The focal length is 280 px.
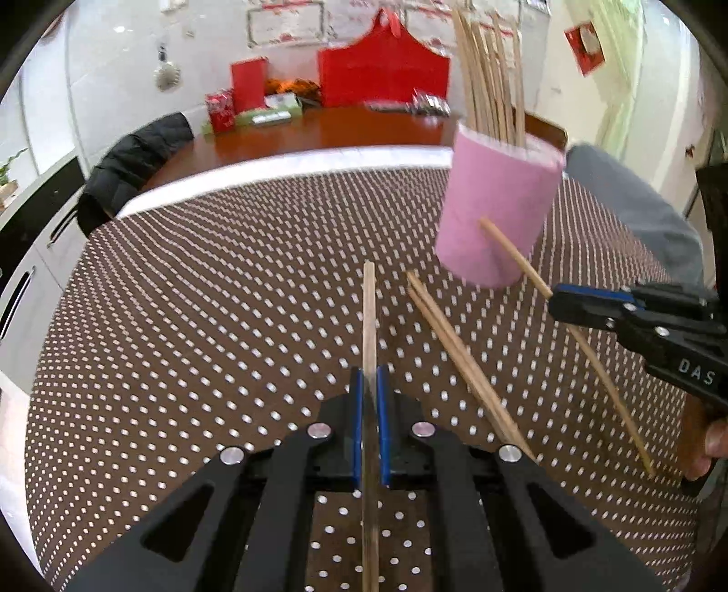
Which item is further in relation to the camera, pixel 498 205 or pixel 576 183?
pixel 576 183

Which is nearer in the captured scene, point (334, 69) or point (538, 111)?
point (334, 69)

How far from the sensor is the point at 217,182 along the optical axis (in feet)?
1.044

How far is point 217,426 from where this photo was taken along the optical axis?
0.422 ft

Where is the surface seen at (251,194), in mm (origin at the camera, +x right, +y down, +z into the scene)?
(-134, -128, 290)

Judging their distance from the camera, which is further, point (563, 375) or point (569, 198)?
point (569, 198)

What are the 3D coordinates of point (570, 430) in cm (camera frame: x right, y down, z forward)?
(12.5, 7.8, 12.6)

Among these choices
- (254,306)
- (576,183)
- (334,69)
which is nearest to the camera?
(254,306)

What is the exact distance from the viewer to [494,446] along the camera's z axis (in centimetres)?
12.5

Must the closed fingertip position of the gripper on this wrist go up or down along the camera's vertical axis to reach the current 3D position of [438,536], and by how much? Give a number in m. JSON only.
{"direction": "down", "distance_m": 0.017}

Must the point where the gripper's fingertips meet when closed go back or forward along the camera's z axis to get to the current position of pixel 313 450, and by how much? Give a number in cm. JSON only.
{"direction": "back", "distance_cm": 5.9}

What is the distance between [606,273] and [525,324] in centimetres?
16.1

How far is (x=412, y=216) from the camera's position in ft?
0.855

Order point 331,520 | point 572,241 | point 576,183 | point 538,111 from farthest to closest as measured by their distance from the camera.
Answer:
point 538,111 → point 576,183 → point 572,241 → point 331,520

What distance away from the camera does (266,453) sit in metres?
0.073

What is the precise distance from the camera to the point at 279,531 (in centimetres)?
4.1

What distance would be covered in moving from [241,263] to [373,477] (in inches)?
7.32

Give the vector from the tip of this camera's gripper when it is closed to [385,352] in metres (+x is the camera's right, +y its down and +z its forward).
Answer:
(0.011, -0.006, 0.034)

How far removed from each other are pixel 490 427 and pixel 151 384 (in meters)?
0.210

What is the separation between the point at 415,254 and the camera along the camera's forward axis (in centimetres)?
22.6

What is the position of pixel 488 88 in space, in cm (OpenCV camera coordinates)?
(9.1, -16.1, 14.8)

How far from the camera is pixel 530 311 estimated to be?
186 millimetres

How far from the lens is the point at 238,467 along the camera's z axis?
6.0 cm

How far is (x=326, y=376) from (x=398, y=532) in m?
0.094

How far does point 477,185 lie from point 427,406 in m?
0.134

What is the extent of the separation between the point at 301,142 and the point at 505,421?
496mm

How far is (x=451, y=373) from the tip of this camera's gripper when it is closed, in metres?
0.056
